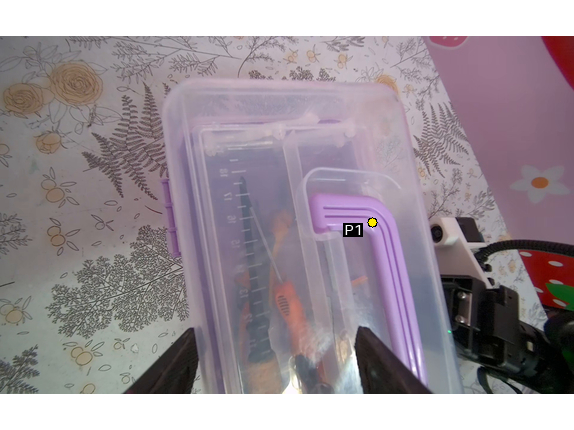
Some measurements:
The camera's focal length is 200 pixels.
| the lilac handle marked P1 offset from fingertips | Right by 5 centimetres, up by 4 centimetres, forward by 4 centimetres |
